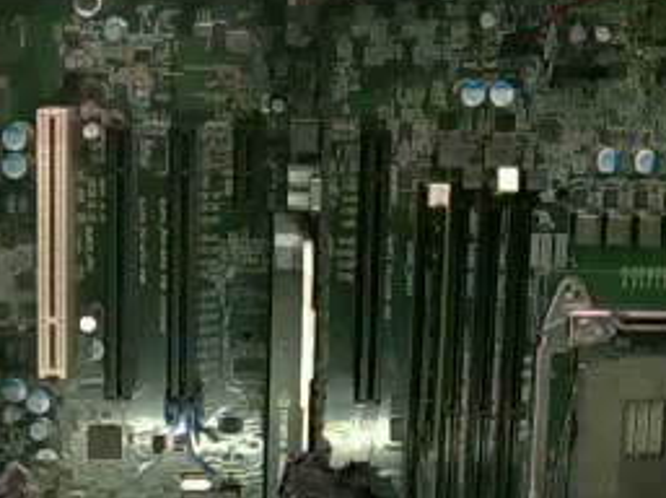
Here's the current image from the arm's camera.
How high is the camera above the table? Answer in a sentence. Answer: The camera is at 224 mm.
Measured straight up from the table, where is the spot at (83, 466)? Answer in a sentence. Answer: Its height is 0 mm.
